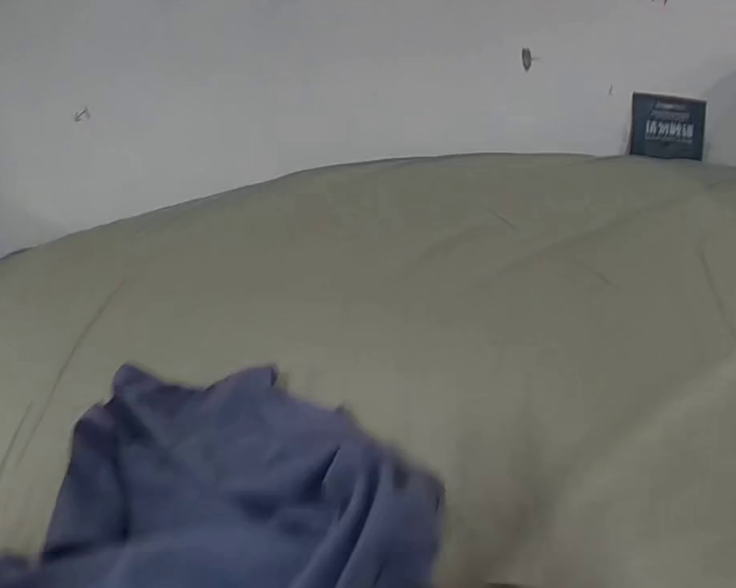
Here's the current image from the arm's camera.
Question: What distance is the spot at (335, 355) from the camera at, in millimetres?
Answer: 360 millimetres

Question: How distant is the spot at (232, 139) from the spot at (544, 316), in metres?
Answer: 0.794 metres

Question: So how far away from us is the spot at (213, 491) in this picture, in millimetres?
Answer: 236 millimetres

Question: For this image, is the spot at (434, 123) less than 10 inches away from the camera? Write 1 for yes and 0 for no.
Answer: 0

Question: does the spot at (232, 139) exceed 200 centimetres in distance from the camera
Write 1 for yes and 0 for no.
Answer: 0

